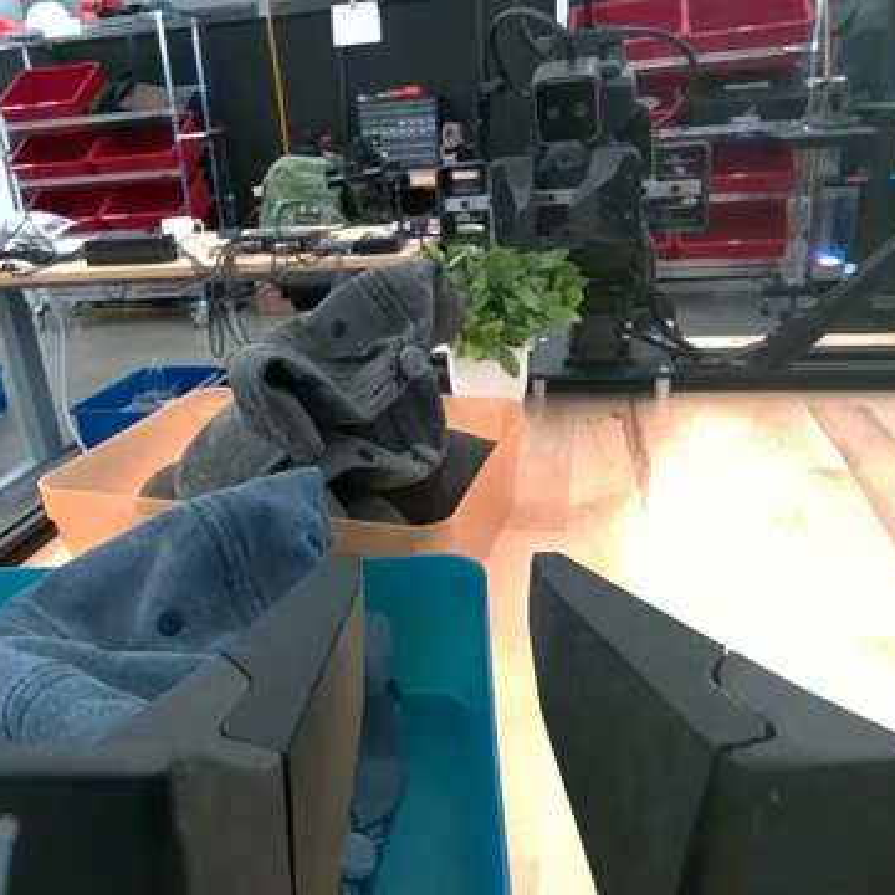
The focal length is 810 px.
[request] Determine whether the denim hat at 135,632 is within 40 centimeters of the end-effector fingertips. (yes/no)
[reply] yes
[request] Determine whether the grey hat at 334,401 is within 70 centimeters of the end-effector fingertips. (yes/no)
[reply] yes
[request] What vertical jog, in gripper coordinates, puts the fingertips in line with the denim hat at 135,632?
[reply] down: 10.2 centimeters
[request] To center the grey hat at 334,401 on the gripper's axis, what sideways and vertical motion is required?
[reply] left: 3.1 centimeters and down: 4.9 centimeters
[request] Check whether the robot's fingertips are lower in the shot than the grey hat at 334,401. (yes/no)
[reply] yes
